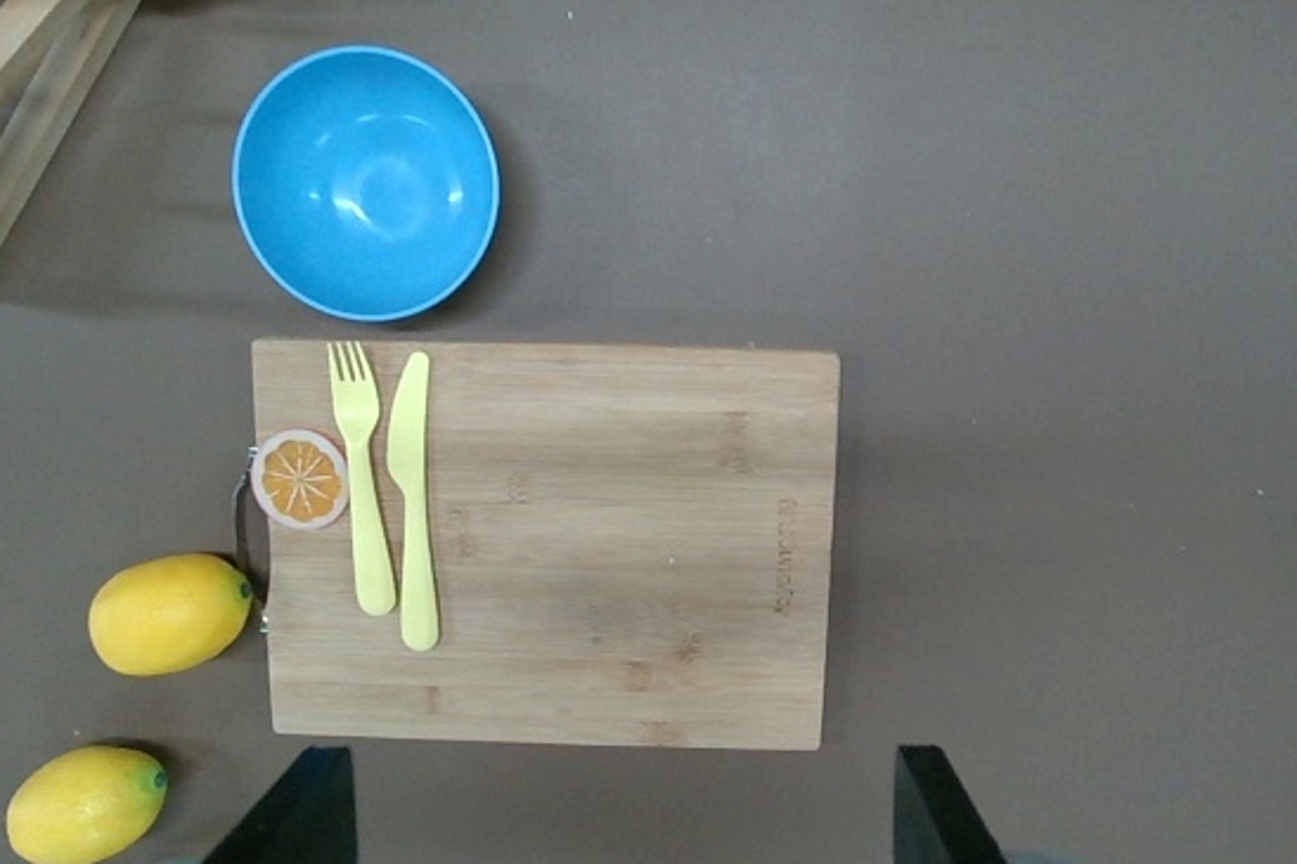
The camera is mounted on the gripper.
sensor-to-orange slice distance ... 0.52m
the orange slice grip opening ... 0.05m
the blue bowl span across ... 0.13m
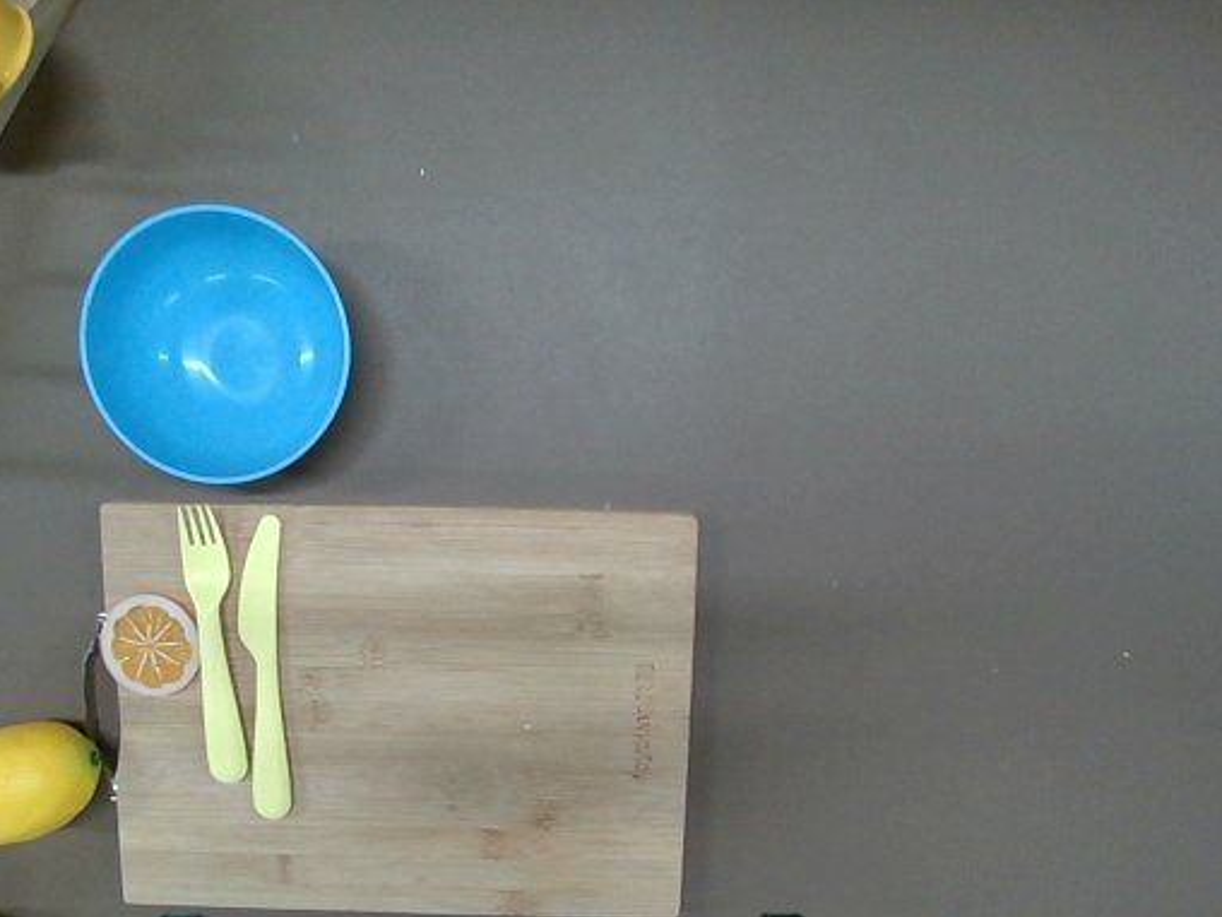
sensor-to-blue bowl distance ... 0.49m
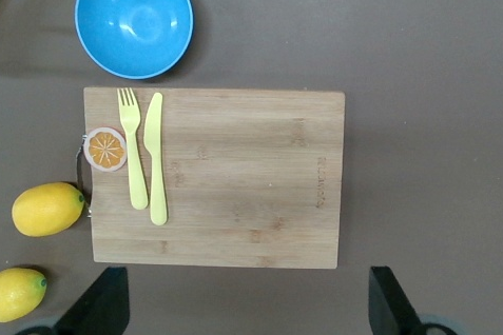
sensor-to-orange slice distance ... 0.52m
